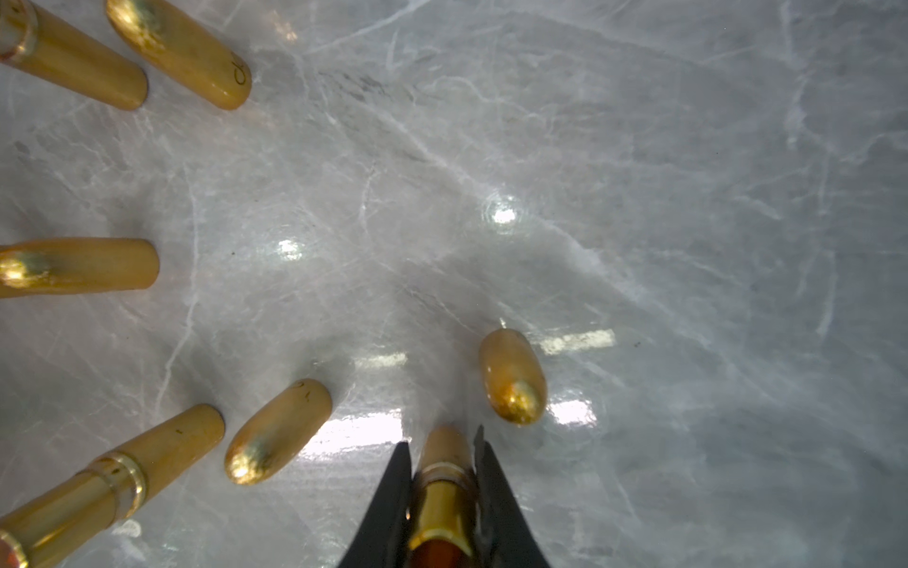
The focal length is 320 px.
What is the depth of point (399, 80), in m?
0.12
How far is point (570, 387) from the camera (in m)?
0.12
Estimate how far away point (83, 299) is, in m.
0.14
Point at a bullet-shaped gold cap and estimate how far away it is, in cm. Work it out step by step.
Position in the image: (288, 421)
Edges: (256, 412), (297, 453)
Span in the image = √((297 - 256)² + (453 - 412)²) = 58 px
True span ≈ 1.8 cm
Distance from the camera = focal length · true span / span in the image = 320 · 1.8 / 58 = 9.9 cm
